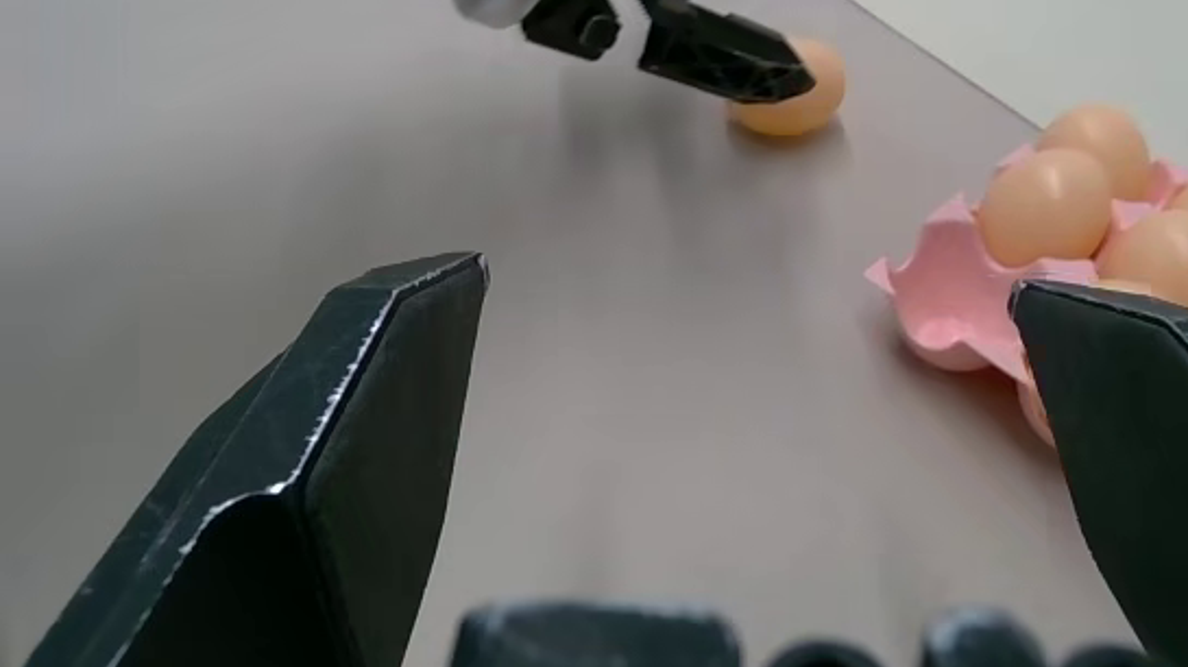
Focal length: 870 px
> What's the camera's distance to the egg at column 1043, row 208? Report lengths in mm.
276 millimeters.
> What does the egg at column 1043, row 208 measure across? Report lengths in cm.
4.2 centimeters.
